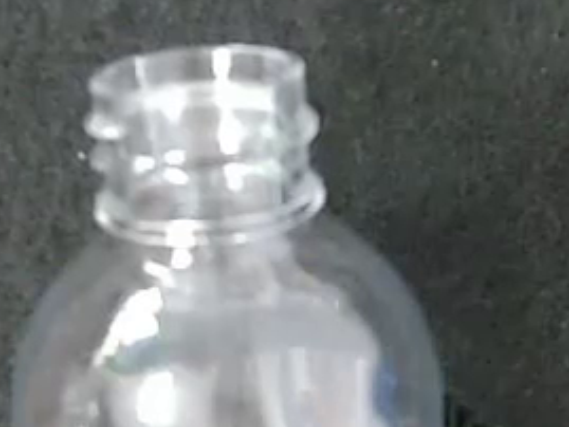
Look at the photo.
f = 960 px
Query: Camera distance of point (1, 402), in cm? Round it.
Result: roughly 13 cm
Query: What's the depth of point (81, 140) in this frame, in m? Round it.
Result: roughly 0.13 m
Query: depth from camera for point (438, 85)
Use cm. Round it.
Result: roughly 13 cm
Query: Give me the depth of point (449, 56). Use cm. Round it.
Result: roughly 13 cm
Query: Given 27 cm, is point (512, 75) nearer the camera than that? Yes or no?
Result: yes
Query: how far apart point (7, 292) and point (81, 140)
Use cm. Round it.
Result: roughly 2 cm
